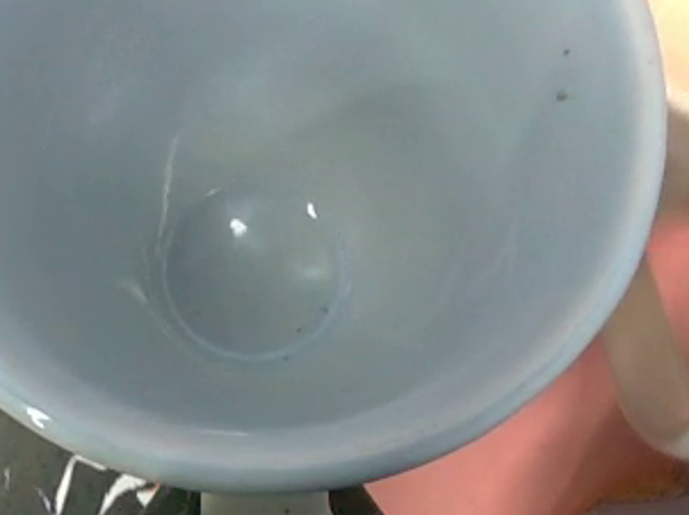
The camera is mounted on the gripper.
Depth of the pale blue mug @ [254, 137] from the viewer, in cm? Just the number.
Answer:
14.2
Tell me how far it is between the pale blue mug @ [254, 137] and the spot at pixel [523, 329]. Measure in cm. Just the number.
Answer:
6.4
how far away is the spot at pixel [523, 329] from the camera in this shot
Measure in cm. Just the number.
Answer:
9.4
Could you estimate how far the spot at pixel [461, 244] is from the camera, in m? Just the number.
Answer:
0.123
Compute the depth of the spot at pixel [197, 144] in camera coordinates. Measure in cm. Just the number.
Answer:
14.0
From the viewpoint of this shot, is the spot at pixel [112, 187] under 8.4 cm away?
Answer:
No
